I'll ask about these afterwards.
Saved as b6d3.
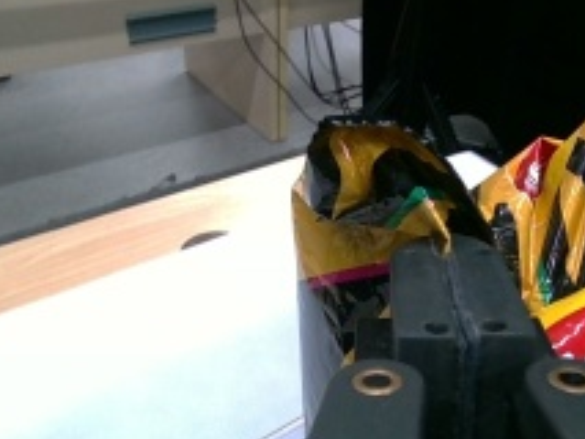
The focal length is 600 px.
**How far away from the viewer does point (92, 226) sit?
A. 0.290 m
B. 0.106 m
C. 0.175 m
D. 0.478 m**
D

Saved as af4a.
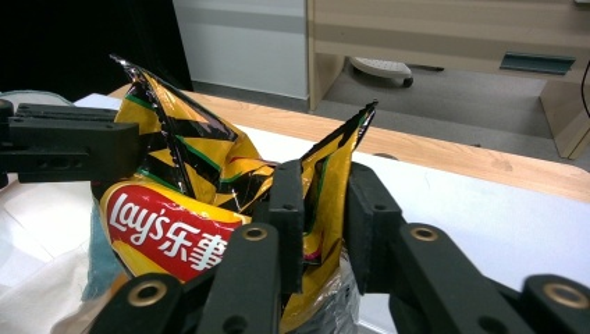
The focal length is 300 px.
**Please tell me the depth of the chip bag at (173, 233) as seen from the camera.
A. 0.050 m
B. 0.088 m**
B

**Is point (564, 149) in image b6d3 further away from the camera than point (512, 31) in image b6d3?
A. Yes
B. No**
B

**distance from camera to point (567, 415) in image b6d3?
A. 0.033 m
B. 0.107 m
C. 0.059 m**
C

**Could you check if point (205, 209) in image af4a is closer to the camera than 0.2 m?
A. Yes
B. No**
A

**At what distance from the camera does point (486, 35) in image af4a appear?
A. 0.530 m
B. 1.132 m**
B

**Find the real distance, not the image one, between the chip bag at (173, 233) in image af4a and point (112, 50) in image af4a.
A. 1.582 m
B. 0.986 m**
A

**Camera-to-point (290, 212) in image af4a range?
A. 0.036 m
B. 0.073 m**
B

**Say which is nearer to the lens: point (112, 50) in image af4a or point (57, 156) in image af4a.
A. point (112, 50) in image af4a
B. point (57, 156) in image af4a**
B

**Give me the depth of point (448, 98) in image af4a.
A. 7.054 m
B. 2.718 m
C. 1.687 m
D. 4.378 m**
C

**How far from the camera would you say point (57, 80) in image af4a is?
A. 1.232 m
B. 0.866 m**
A

